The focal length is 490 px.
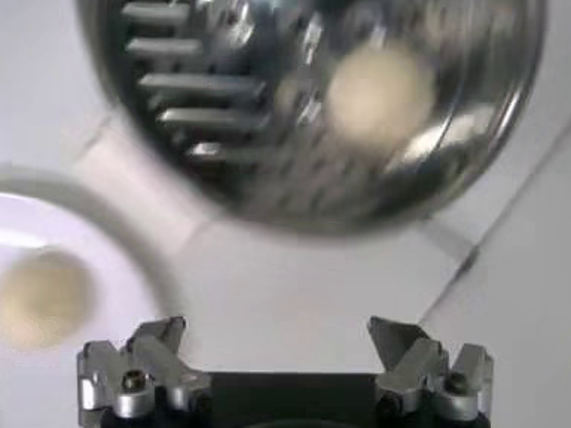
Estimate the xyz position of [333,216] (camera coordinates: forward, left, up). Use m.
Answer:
(0.321, -0.031, -0.001)

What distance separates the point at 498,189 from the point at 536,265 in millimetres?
95

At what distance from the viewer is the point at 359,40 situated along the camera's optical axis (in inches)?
14.10

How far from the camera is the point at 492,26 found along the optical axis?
335 mm

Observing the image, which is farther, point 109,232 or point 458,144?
point 109,232

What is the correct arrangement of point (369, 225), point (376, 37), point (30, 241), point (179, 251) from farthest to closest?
point (179, 251), point (30, 241), point (376, 37), point (369, 225)

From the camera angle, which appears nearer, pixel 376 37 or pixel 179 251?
pixel 376 37

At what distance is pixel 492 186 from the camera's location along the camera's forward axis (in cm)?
58.2

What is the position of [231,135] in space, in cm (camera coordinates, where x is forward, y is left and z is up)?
(34.3, 3.9, 5.5)

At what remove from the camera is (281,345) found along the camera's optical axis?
0.517 metres

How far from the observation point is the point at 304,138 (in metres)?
0.353

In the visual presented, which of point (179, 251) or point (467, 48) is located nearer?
point (467, 48)

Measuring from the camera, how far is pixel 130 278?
1.476 feet

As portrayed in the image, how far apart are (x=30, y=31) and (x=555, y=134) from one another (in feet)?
1.928

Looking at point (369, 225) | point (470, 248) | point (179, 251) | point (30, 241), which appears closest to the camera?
point (369, 225)

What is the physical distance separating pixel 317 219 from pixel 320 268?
0.210 meters

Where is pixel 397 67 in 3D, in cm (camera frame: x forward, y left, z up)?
(33.8, -7.6, 10.1)

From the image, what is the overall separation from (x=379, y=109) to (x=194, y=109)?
0.423ft

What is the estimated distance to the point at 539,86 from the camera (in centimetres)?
59.3

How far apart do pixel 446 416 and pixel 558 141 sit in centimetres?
54.4

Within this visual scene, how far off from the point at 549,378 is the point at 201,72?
52.5cm

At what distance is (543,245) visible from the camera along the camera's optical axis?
0.568 m

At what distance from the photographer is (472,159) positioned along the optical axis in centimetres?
31.7
